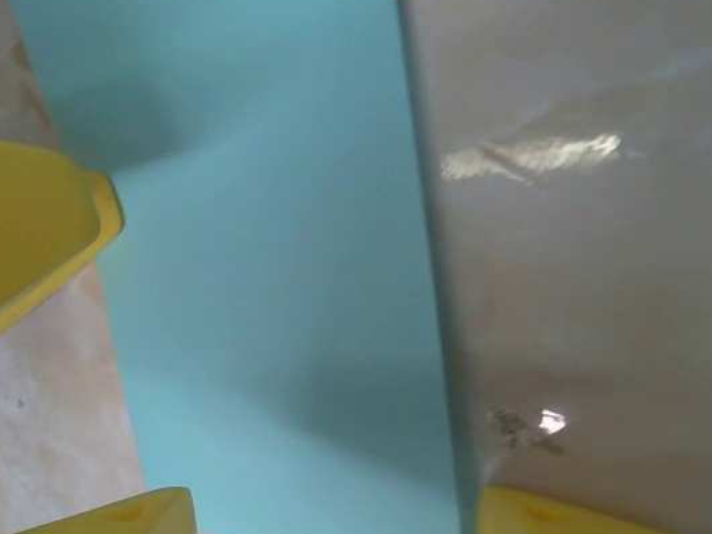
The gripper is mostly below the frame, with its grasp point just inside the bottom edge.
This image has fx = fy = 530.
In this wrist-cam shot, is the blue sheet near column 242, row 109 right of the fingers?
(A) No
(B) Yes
A
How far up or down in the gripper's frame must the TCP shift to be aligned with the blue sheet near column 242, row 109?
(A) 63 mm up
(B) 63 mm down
A
